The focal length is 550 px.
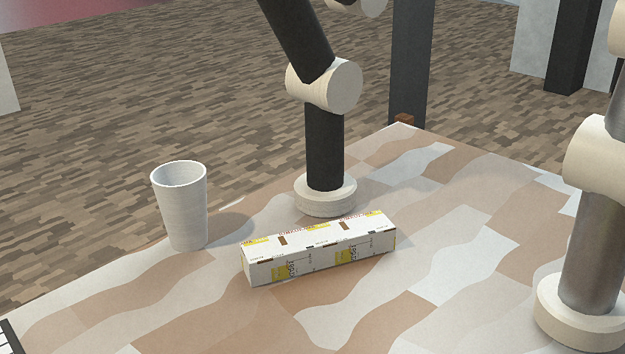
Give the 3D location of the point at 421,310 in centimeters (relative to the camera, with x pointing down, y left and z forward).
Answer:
(15.2, -12.5, 62.5)

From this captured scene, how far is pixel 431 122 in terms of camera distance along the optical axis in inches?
104.11

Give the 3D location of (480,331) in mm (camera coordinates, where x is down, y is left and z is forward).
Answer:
(168, -183, 596)

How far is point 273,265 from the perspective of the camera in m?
0.662

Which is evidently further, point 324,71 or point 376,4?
point 376,4

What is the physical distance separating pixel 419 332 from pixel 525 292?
0.489ft

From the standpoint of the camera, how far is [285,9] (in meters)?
0.620

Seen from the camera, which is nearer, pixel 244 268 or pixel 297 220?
pixel 244 268

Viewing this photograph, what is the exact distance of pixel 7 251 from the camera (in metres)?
1.816

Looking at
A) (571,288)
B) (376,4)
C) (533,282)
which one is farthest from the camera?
(376,4)

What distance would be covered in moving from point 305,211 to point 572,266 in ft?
1.203

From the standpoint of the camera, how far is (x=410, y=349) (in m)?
0.576

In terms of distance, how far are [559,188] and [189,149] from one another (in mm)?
1852

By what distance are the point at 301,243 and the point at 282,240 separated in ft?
0.079

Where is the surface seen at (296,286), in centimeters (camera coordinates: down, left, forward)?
(13.3, 1.9, 66.7)

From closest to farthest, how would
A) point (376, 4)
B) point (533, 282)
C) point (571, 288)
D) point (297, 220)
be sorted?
1. point (571, 288)
2. point (533, 282)
3. point (297, 220)
4. point (376, 4)

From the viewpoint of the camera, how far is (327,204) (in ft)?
2.557

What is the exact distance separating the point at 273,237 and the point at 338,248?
8.4 centimetres

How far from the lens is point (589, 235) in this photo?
52.9 centimetres

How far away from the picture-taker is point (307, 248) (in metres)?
0.671

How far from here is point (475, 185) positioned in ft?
2.841

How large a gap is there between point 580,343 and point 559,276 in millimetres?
82

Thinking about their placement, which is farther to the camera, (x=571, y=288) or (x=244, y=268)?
(x=244, y=268)
